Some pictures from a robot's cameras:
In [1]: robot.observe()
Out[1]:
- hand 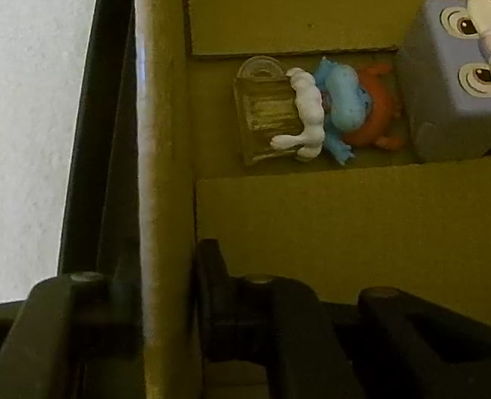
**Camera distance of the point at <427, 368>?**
approx. 7.1 centimeters

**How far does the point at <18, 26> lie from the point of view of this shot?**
approx. 18.9 centimeters

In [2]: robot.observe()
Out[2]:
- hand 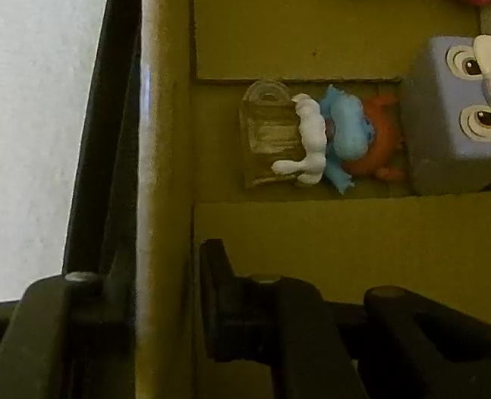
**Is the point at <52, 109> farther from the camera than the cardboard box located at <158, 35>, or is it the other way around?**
the point at <52, 109>

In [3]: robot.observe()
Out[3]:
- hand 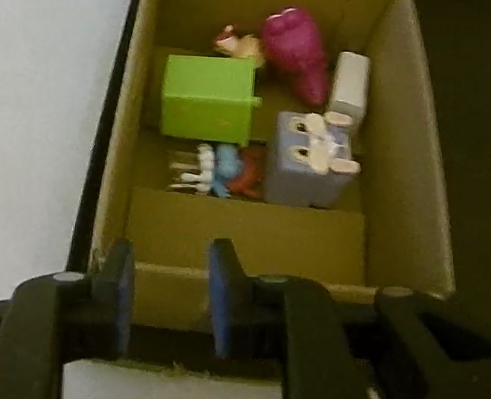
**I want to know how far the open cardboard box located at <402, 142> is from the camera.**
approx. 27.8 centimeters

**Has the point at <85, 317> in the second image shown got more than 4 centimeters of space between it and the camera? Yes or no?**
yes

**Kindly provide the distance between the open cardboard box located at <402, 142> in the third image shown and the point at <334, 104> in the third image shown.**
approx. 5.0 centimeters

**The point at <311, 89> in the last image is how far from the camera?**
approx. 32.1 centimeters

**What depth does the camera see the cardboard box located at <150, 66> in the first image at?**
approx. 9.2 centimeters

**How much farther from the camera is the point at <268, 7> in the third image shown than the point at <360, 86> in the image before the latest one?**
13.4 centimeters

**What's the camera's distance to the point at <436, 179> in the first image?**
approx. 16.5 centimeters

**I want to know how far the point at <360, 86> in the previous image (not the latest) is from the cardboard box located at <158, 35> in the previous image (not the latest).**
approx. 9.8 centimeters

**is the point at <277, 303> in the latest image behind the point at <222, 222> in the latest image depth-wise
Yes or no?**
no

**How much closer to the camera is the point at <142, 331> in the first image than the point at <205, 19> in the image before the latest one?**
8.8 centimeters

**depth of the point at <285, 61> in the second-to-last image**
approx. 17.8 centimeters

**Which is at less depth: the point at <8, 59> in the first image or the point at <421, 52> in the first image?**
the point at <421, 52> in the first image

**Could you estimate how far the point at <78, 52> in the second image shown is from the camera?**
approx. 19.2 centimeters

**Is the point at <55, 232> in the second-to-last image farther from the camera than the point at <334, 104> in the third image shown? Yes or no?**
no

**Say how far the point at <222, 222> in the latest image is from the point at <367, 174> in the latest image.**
approx. 8.7 centimeters

